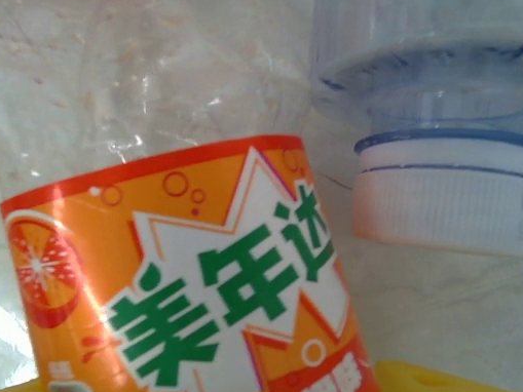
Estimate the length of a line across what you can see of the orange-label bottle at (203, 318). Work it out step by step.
Real size ≈ 4.1 cm
Opposite edges: (38, 361), (345, 283)
Apparent size = √((345 - 38)² + (361 - 283)²) = 317 px
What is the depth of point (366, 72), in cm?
6.5
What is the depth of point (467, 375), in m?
0.105
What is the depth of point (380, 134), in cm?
6.9
